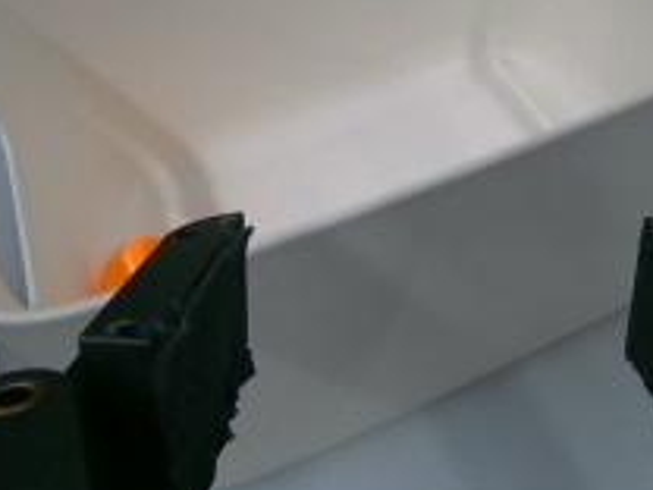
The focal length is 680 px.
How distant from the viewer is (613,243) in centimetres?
20.2

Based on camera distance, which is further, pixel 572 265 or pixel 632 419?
pixel 632 419

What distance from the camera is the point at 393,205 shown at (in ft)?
0.45

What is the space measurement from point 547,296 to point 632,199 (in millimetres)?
47

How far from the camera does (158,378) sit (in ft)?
0.23

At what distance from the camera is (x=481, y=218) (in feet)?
0.51

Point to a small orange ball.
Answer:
(130,262)

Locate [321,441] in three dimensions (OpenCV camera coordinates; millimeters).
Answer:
(-1, 67, 240)

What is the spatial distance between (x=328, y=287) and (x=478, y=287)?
5.3 centimetres

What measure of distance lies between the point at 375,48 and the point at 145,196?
0.428 ft

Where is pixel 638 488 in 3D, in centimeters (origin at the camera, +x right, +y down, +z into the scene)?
(11.1, 8.6, 23.9)

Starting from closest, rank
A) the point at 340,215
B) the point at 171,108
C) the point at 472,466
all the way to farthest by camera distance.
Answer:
1. the point at 340,215
2. the point at 472,466
3. the point at 171,108

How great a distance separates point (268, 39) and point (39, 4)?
9.6cm

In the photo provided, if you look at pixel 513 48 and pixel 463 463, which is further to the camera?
pixel 513 48

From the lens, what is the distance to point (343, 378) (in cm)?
20.1

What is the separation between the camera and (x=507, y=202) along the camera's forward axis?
15.3 cm

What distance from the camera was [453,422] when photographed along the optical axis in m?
0.26

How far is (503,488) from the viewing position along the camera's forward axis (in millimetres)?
246
